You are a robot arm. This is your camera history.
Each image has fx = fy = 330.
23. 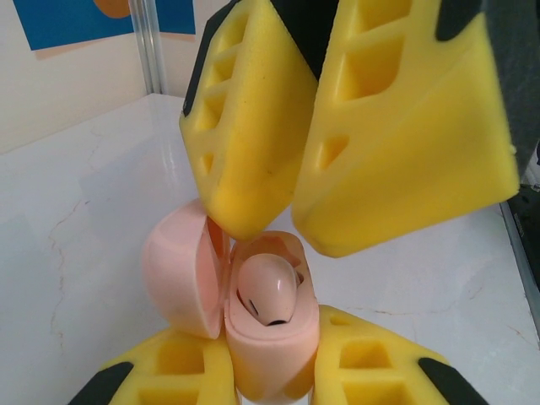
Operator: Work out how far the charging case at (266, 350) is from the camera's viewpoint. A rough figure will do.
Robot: roughly 0.06 m
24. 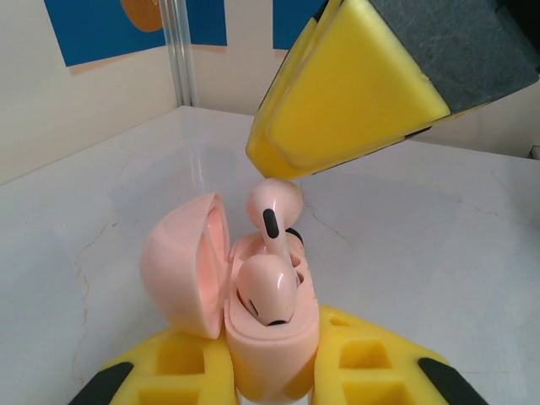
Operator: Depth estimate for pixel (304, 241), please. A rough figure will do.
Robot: roughly 0.36 m
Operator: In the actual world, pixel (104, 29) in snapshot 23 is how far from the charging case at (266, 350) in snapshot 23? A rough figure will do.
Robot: roughly 0.79 m
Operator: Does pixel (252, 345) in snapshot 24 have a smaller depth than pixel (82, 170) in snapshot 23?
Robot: yes
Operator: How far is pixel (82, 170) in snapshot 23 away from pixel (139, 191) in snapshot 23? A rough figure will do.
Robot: roughly 0.11 m
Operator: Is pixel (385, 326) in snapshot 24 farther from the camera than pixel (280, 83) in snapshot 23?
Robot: yes
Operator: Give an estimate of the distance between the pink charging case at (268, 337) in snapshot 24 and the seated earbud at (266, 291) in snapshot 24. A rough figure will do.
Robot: roughly 0.01 m
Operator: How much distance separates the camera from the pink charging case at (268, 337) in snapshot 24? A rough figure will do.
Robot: roughly 0.07 m
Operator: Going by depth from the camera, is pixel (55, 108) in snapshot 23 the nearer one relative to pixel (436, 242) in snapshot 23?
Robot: no
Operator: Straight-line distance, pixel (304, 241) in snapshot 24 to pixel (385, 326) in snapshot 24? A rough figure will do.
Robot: roughly 0.12 m
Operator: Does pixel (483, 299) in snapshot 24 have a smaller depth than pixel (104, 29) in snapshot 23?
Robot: yes
